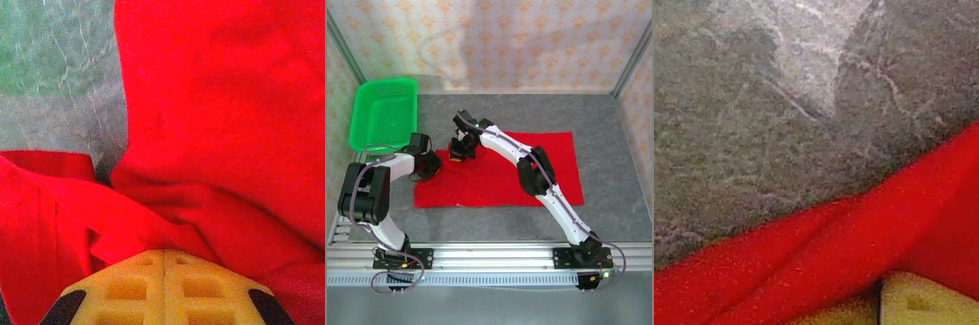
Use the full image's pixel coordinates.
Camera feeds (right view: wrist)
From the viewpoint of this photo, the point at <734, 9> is 2.8 in away.
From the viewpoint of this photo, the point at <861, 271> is 3.2 in away.
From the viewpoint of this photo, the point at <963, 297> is 3.3 in away.
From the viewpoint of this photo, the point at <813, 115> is 3.1 in away.
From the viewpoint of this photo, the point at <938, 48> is 3.2 in away.
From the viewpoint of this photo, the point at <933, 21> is 3.2 in away.
